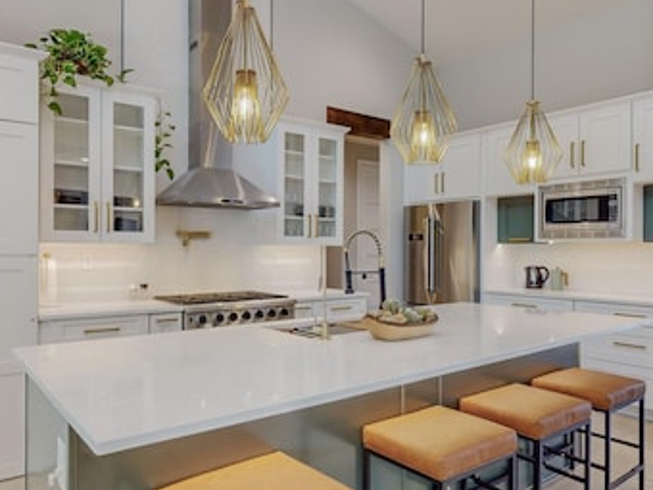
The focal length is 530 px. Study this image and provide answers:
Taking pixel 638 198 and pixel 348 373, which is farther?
pixel 638 198

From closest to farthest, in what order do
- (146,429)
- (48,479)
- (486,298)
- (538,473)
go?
1. (146,429)
2. (48,479)
3. (538,473)
4. (486,298)

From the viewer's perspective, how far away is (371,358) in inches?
78.1

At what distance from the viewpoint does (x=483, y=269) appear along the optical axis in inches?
211

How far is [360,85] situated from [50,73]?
314cm

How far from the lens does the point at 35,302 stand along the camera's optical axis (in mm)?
3190

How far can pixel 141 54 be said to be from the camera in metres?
4.29

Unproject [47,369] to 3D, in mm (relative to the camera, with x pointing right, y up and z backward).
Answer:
(-927, -415, -1767)

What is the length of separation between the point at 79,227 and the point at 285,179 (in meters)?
1.81

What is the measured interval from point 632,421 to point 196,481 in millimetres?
3760

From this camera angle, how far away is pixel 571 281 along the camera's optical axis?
16.8 ft

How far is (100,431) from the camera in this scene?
1186 millimetres

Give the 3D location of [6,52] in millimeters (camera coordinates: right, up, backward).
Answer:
(-1861, 1118, -3113)

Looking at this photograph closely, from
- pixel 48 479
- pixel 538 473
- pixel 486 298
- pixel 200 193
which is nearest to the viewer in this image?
pixel 48 479

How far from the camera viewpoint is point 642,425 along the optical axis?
9.35 feet

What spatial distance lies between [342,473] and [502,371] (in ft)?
3.70

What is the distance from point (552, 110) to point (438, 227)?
5.09 ft

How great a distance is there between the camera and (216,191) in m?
3.95

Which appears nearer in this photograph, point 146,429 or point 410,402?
point 146,429

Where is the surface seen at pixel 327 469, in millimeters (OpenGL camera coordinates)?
(5, -856, -2023)

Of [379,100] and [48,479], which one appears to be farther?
[379,100]

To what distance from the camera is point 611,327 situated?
109 inches

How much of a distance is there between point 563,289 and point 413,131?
3.13 meters
